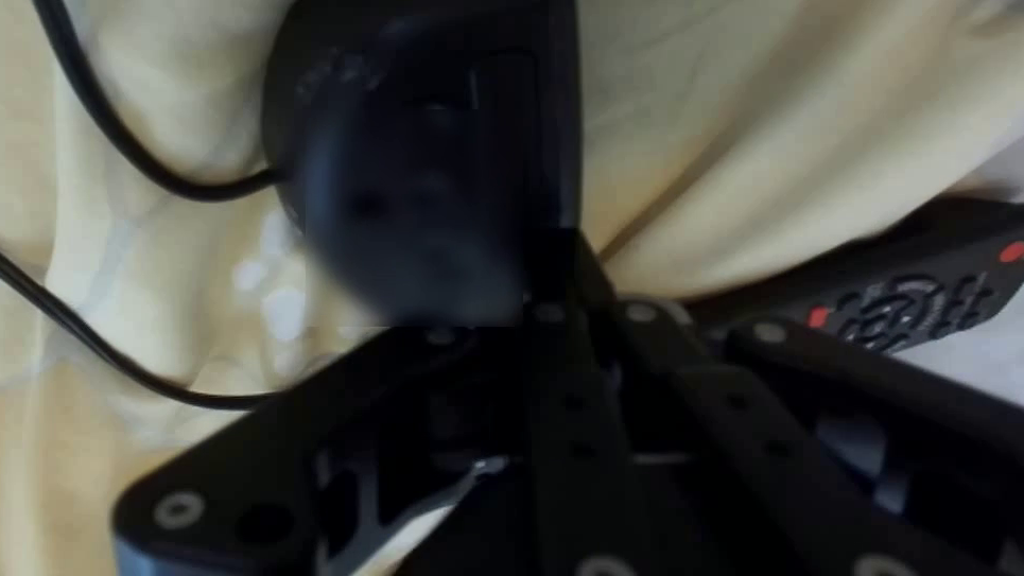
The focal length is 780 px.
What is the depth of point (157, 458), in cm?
23.7
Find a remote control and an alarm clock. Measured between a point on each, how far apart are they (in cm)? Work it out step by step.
Remote control: at (906, 291), depth ≈ 22.4 cm
Alarm clock: at (416, 77), depth ≈ 14.3 cm
Offset across the image ≈ 15.1 cm
Depth offset = 22.4 - 14.3 = 8.1 cm
Total distance = √(offset across the image² + depth offset²) = √(15.1² + 8.1²) = 17.1 cm
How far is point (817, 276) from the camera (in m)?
0.218
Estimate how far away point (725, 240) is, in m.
0.212
